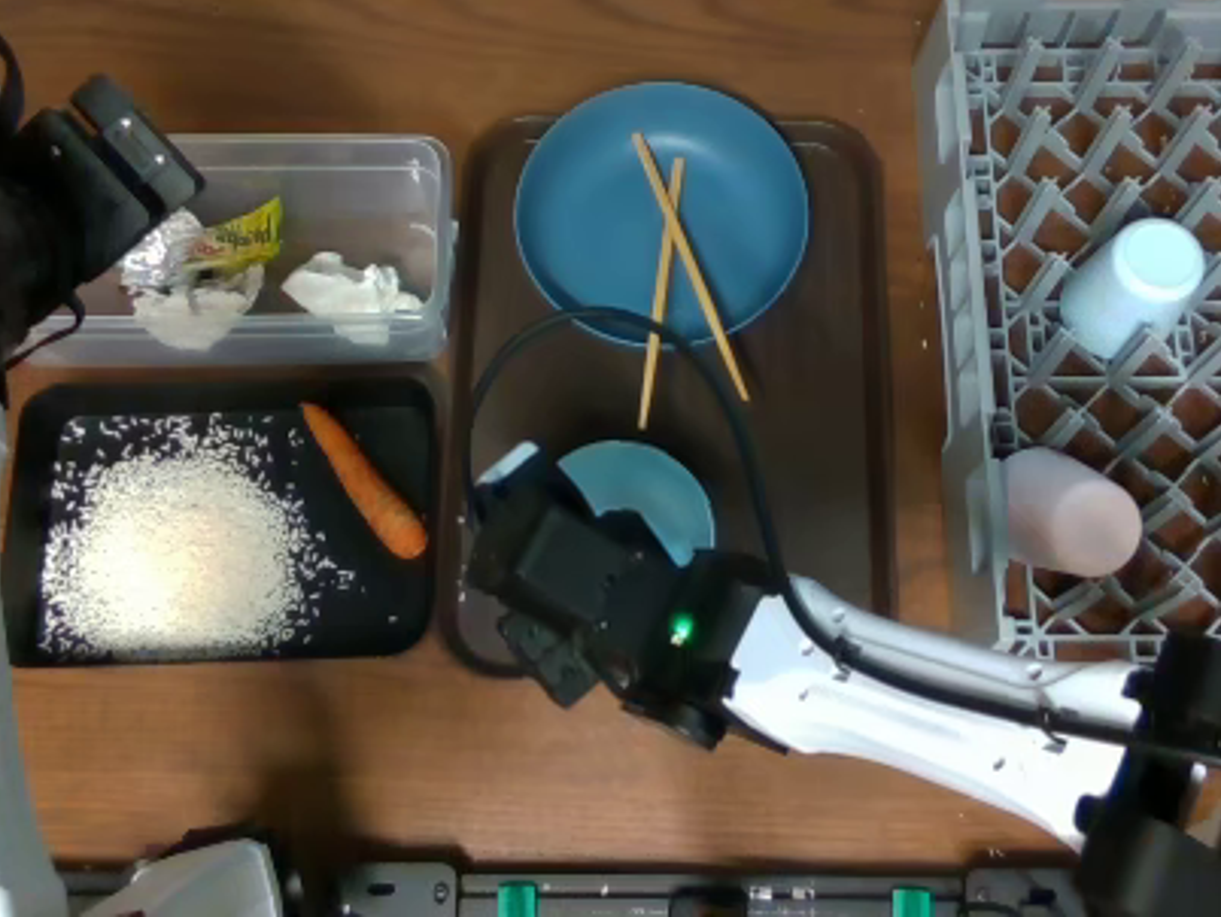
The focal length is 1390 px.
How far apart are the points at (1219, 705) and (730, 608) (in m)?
0.217
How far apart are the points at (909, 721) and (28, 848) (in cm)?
30.2
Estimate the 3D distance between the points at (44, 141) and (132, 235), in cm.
5.4
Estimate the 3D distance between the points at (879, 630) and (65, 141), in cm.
40.2
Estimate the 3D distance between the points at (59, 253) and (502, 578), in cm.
24.2
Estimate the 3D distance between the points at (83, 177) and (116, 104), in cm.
4.0
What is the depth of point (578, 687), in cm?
77.0
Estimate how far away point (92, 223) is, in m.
0.613
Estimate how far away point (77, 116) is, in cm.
60.6
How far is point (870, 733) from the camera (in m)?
0.528
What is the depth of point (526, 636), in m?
0.760
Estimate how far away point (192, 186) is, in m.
0.629
